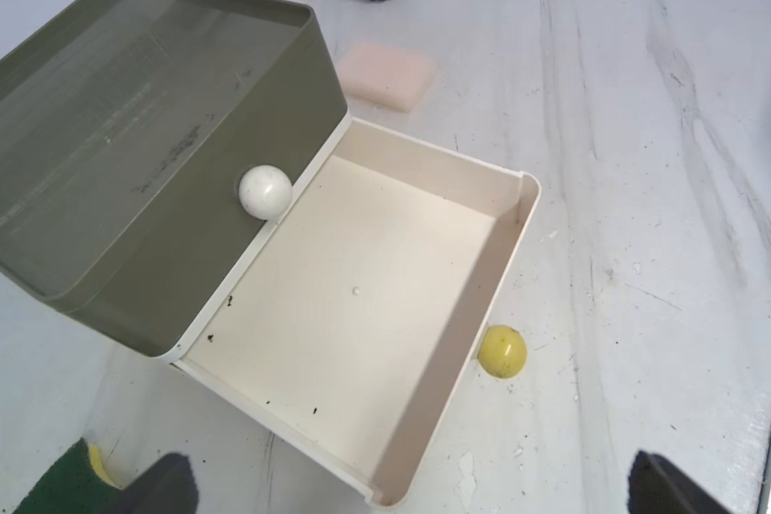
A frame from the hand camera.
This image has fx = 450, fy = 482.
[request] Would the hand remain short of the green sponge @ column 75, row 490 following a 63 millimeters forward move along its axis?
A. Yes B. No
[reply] A.
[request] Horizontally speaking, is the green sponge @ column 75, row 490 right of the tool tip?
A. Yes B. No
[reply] B.
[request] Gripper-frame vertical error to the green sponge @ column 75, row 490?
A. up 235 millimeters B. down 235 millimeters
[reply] B.
